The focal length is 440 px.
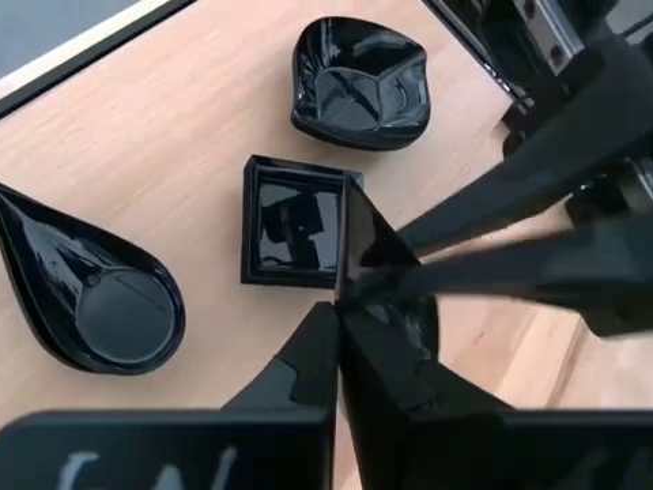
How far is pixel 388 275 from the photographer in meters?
0.111

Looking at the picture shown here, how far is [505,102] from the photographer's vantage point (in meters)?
0.353

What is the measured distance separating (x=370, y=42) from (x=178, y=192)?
14.6cm

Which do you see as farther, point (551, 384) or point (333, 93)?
point (551, 384)

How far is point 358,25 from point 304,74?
0.052 metres

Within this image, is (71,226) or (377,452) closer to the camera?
(377,452)

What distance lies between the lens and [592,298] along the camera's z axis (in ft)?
0.401

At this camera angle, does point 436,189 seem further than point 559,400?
No

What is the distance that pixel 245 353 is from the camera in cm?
21.7

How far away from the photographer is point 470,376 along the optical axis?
0.329 meters

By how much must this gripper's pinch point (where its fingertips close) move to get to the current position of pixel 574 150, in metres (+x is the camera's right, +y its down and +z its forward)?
(0.061, -0.045, 0.008)

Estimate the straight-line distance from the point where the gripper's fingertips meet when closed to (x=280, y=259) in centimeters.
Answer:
11.1

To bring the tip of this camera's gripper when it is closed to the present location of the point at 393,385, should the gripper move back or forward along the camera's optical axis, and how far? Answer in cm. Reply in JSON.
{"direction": "back", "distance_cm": 4.3}

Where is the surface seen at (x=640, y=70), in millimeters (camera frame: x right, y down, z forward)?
(78, -44, 115)

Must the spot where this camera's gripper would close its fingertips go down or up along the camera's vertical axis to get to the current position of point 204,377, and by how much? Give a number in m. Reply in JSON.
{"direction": "down", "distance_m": 0.043}

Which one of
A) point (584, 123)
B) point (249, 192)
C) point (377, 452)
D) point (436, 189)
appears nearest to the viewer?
point (377, 452)

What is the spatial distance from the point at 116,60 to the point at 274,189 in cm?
10.9

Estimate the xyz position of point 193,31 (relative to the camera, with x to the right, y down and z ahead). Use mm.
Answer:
(-77, -123, 249)

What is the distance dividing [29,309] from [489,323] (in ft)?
1.009

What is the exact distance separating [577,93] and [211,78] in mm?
190

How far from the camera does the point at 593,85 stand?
4.66 inches

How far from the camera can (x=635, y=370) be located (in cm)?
40.8

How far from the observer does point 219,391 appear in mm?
208

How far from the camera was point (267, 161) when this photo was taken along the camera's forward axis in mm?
223

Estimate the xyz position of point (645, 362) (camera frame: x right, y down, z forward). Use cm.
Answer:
(29.0, 10.8, 41.6)

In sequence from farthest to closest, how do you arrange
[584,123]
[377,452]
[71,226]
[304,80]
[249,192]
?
1. [304,80]
2. [249,192]
3. [71,226]
4. [584,123]
5. [377,452]

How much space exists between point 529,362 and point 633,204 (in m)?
0.258
